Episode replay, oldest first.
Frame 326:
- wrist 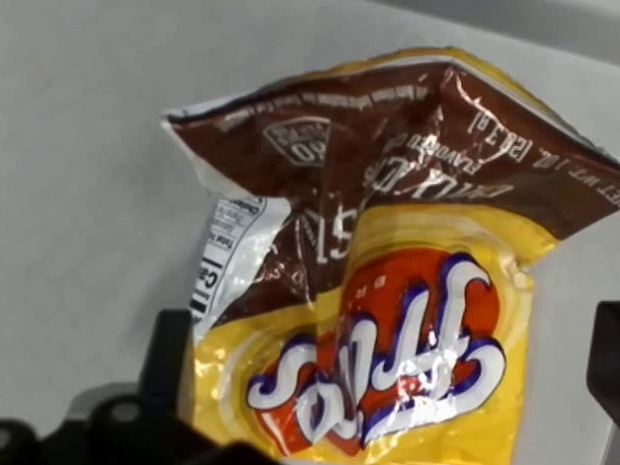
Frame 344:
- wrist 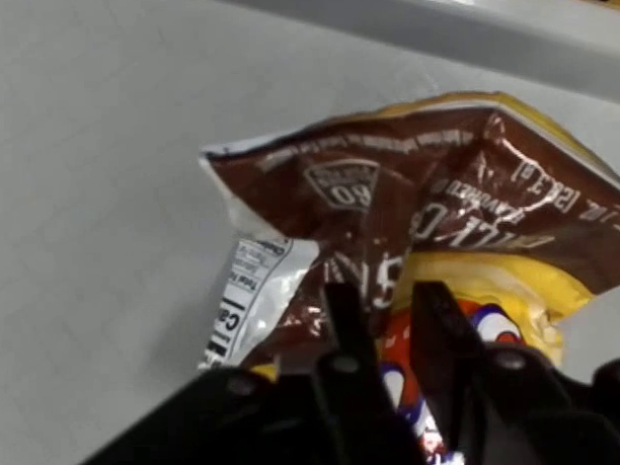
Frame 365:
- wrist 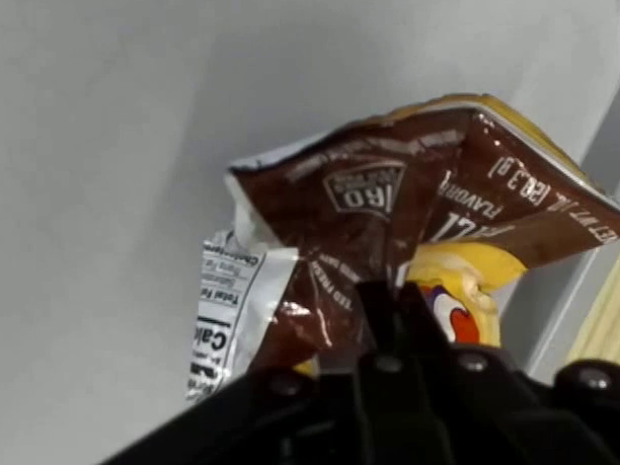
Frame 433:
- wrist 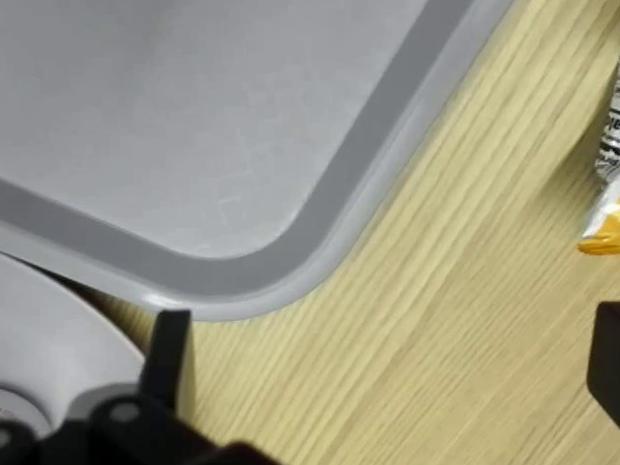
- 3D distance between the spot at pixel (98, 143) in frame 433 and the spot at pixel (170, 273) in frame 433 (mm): 57
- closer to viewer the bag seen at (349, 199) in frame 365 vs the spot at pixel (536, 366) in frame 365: bag seen at (349, 199) in frame 365
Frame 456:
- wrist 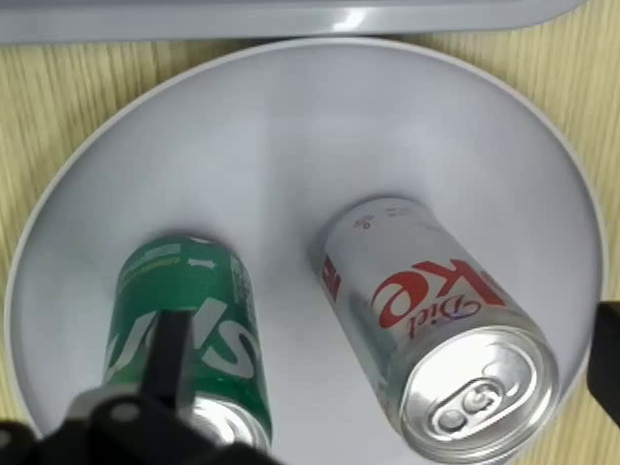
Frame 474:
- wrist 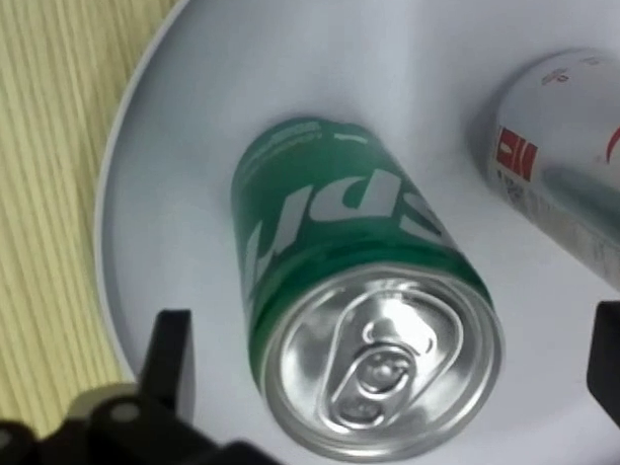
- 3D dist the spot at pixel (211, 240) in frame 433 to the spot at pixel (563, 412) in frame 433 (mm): 183
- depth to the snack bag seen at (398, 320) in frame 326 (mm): 206
